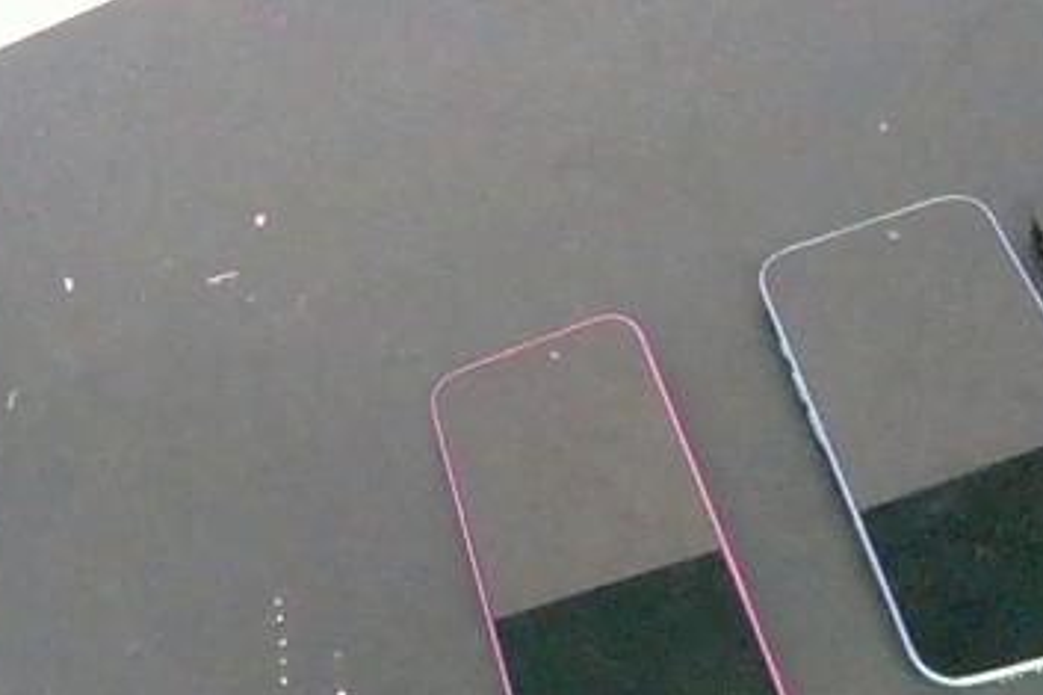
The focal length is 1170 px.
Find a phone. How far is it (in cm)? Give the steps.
Location: (642, 681)
Edges: (482, 603), (720, 523)
Size in the image = sqrt((720 - 482)^2 + (603 - 523)^2) = 251 px
True size: about 7.3 cm
Depth = focal length * true size / size in the image = 1170 * 7.3 / 251 = 34.0 cm
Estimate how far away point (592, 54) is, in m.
0.45
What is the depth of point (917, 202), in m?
0.37
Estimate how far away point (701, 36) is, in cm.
43.3
